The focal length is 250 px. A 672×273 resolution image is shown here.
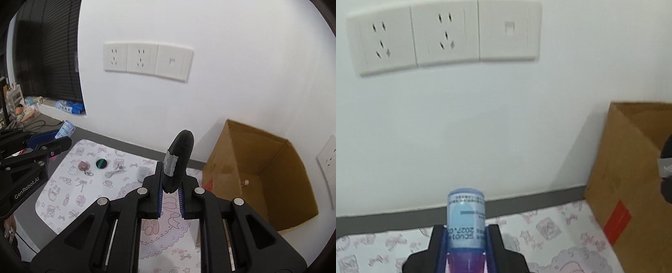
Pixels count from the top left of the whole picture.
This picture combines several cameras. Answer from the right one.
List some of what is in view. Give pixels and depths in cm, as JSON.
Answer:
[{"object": "blue-labelled bottle", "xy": [466, 224], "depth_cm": 11.0}]

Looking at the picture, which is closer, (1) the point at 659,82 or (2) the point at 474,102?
(2) the point at 474,102

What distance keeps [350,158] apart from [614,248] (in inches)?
19.63

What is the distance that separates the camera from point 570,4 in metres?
0.321

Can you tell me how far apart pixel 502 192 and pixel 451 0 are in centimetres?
36.7

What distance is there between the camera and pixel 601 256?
1.298ft

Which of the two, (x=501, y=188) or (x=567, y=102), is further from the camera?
(x=501, y=188)

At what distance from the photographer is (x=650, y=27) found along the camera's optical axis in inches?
14.47

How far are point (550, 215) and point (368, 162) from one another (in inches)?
14.01

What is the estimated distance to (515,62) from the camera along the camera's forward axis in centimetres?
35.5

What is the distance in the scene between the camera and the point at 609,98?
433mm

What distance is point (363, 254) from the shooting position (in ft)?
1.199

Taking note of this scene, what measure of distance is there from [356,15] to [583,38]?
32.2 cm

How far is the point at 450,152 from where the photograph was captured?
1.358ft

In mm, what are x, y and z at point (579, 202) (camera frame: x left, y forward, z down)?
(-163, 504, 135)

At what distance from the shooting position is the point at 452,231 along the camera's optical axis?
0.110 m

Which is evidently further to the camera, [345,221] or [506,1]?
[345,221]

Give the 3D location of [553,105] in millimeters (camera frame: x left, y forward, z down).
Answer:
(-83, 413, -52)
